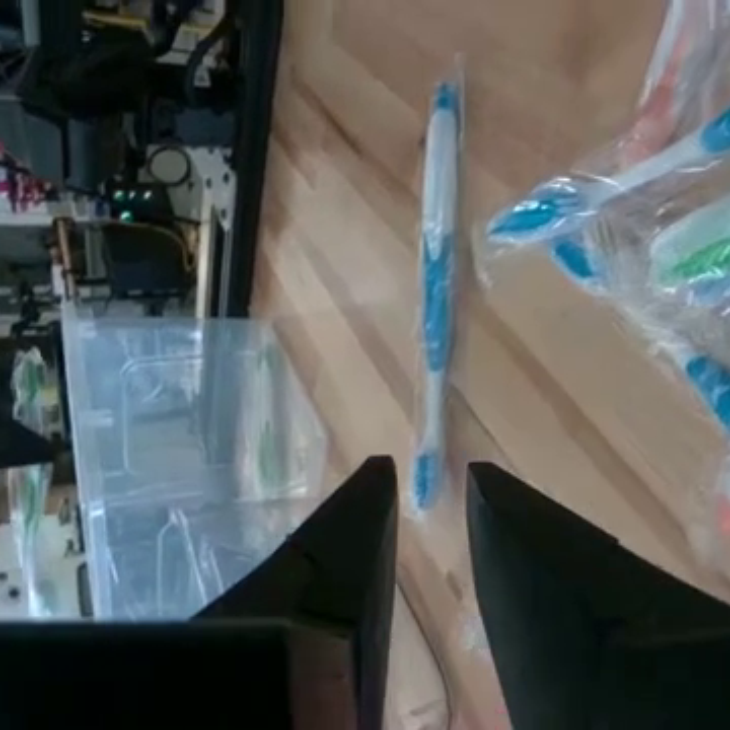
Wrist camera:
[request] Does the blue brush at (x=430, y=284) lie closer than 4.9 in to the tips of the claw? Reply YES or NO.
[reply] NO.
